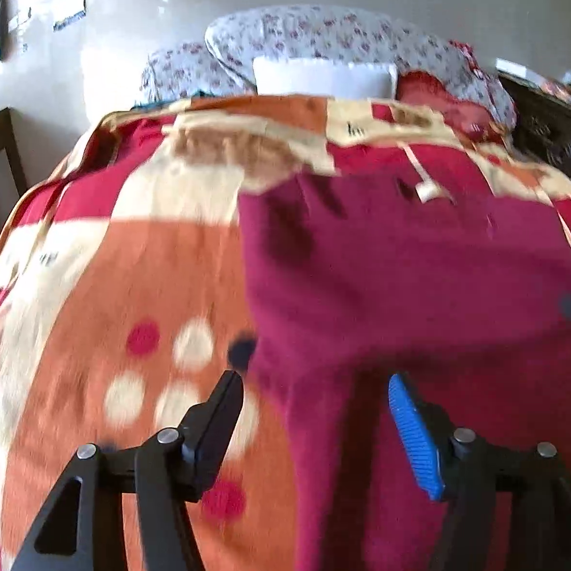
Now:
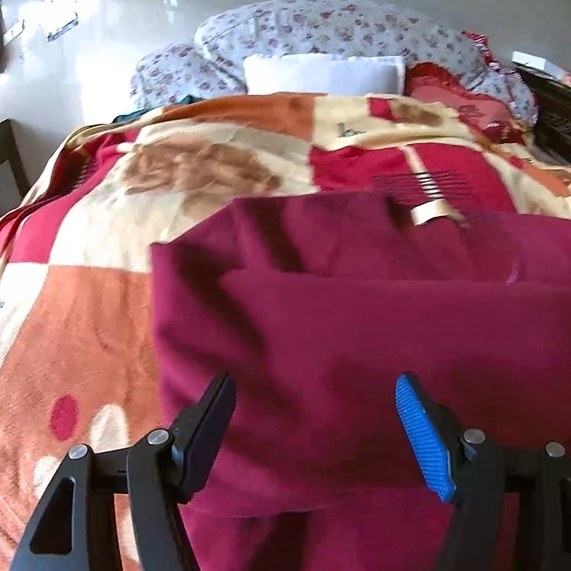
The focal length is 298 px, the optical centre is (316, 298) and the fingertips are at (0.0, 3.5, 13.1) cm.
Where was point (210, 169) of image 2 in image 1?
[255, 152]
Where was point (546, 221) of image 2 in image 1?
[517, 203]
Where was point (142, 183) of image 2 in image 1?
[196, 158]
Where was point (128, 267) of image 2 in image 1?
[202, 218]
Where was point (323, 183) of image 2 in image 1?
[344, 168]
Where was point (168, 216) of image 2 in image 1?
[235, 182]
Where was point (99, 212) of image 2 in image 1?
[164, 177]
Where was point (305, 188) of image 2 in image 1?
[332, 171]
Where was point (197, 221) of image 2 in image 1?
[265, 185]
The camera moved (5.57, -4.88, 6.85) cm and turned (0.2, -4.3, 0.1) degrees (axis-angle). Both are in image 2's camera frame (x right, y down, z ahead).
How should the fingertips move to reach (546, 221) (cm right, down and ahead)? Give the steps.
In image 1: (517, 203)
Lens distortion: too large to triangulate
Depth by eye: about 19.8 cm
Right of the camera: about 20.2 cm
Down from the camera: about -6.8 cm
Offset = (right, down, depth) - fingertips = (20.2, -6.8, 19.8) - (0.0, 3.5, 13.1) = (20.2, -10.3, 6.7) cm
Would closing now pinch that exact spot? no
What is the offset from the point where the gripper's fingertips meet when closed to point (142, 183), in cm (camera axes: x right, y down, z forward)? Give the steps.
In image 1: (196, 158)
Lens distortion: too large to triangulate
Depth by eye: about 25.1 cm
Right of the camera: about -17.9 cm
Down from the camera: about -11.8 cm
Offset = (right, down, depth) - fingertips = (-17.9, -11.8, 25.1) - (0.0, 3.5, 13.1) = (-17.9, -15.3, 12.0) cm
Would closing now pinch that exact spot? no
